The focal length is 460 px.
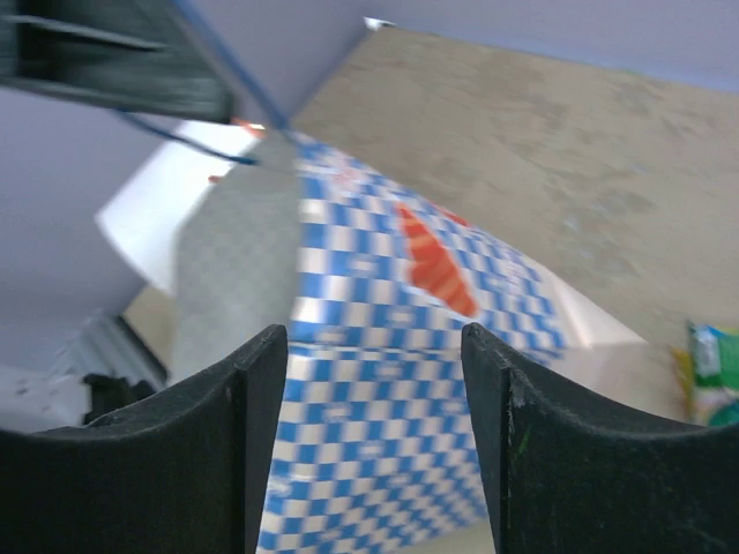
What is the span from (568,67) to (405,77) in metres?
0.258

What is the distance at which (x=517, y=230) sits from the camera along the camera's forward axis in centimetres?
55.7

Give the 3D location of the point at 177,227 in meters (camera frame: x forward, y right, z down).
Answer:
(0.411, -0.182, -0.050)

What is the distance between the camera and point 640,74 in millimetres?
596

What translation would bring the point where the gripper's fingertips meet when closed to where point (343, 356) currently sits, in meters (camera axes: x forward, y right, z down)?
(0.046, -0.013, 0.016)

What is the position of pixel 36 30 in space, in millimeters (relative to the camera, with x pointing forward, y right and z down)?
(167, -127, -94)

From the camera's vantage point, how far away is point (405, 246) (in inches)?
9.03

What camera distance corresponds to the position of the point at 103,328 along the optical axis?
75.1 cm

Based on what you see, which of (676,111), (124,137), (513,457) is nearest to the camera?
(513,457)

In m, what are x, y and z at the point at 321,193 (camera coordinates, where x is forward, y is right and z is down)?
(0.211, -0.026, -0.042)

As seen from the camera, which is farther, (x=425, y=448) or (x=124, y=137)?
(x=124, y=137)

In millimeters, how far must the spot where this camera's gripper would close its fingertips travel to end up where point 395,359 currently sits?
65

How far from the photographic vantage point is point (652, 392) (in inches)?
16.87

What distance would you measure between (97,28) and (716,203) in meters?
0.570

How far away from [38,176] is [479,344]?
72.2cm

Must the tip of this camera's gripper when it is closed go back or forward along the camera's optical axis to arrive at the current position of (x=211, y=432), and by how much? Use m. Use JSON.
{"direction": "back", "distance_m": 0.069}

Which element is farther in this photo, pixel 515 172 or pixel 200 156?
pixel 515 172

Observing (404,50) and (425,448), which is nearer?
(425,448)

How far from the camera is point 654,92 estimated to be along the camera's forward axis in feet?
1.888

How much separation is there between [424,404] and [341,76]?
2.469ft

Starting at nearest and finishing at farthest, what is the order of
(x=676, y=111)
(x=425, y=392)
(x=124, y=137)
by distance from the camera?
(x=425, y=392)
(x=676, y=111)
(x=124, y=137)

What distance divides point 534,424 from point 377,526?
0.204m

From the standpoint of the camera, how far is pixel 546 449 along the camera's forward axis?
72 millimetres

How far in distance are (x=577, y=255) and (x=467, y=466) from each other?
334mm

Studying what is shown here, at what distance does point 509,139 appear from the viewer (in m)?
0.625

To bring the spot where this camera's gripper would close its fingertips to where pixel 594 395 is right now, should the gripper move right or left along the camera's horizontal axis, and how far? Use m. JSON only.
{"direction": "right", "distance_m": 0.043}

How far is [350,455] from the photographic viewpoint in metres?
0.213
